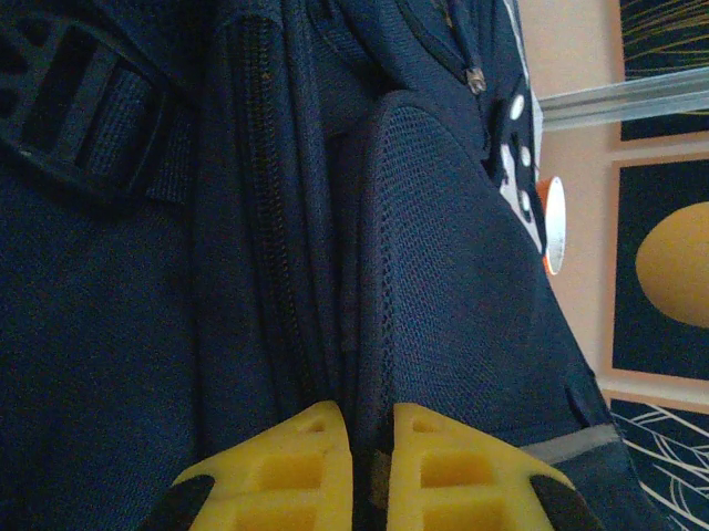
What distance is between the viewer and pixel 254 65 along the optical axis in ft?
0.313

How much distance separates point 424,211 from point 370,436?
0.191 ft

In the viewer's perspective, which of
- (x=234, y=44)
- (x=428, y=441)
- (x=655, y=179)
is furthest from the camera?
(x=655, y=179)

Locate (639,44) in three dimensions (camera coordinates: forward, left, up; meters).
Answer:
(0.584, -0.387, 0.301)

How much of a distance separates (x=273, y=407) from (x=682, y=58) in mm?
752

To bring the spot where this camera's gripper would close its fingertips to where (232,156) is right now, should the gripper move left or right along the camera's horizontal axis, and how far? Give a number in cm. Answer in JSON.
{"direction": "left", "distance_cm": 2.9}

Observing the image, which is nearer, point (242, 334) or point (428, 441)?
point (428, 441)

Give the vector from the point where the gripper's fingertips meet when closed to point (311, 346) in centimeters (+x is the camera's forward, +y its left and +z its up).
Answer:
(0.5, 1.1, 1.6)

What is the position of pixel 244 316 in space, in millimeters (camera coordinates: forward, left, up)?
(107, 26, -12)

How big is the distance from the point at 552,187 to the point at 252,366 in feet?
1.692

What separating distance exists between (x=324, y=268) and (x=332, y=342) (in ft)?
0.053

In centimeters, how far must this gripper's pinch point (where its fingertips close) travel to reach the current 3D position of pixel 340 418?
1.4

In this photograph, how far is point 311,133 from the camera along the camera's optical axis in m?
0.099

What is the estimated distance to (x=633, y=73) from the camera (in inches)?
25.10

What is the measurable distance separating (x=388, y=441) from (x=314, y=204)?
0.169 feet

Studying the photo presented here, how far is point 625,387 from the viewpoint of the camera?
0.612m

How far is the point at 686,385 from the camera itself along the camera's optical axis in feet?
1.899

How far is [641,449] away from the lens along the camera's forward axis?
587 mm

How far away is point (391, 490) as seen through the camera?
0.197 ft

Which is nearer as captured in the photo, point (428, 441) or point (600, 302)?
point (428, 441)

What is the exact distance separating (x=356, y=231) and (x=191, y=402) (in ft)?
0.221

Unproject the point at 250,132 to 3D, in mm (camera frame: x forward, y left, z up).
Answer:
(98, 23, 30)

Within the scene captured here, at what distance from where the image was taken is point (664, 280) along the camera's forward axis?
616 mm

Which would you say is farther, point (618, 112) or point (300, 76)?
point (618, 112)

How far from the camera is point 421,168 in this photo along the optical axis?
113mm

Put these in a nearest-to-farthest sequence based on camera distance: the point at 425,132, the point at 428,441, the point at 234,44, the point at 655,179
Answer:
the point at 428,441 < the point at 234,44 < the point at 425,132 < the point at 655,179

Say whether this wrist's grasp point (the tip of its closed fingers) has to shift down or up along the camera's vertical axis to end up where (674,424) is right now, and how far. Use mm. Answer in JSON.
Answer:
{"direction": "down", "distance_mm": 174}
